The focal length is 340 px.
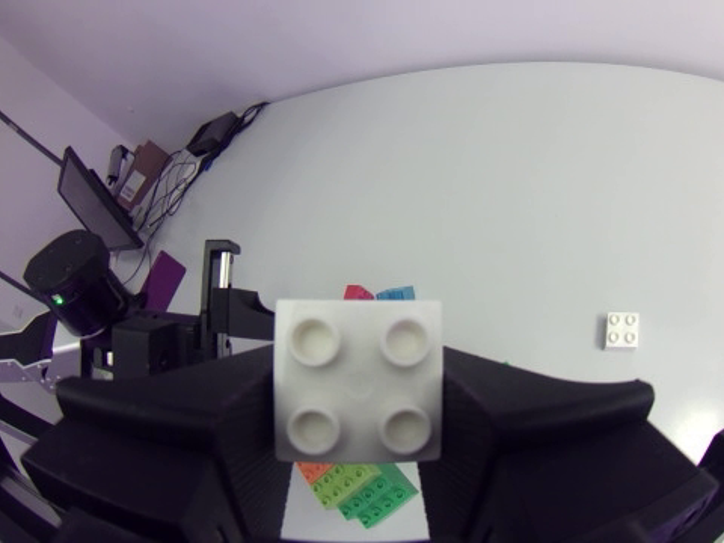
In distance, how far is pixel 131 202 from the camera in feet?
6.122

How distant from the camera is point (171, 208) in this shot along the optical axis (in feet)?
3.245

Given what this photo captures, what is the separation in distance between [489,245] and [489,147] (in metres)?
0.149

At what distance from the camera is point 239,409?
0.178 ft

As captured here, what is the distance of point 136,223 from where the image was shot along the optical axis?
1227mm

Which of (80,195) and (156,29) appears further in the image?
(80,195)

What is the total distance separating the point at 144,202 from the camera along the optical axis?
4.262 feet

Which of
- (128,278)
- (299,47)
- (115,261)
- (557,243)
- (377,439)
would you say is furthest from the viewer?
(115,261)

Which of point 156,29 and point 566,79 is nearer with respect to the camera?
point 566,79

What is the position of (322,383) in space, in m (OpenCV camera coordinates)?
(-0.009, 0.025, 0.073)

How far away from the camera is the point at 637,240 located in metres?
0.262

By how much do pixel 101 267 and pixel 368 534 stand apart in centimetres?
34.2

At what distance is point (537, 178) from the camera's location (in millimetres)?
355

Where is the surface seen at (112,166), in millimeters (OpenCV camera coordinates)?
(-970, -393, 1029)

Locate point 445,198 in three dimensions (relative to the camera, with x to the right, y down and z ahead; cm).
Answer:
(10.6, -9.2, 41.8)

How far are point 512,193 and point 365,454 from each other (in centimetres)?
36.8

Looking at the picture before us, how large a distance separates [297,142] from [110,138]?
7.670ft

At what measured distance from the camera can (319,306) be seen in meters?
0.075

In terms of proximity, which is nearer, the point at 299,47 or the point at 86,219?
the point at 299,47

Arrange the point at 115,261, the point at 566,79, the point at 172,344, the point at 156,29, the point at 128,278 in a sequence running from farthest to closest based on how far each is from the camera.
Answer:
the point at 115,261 → the point at 128,278 → the point at 156,29 → the point at 566,79 → the point at 172,344

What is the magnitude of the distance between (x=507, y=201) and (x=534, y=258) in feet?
0.268

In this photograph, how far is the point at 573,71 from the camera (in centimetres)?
38.2

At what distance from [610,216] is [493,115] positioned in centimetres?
23.2
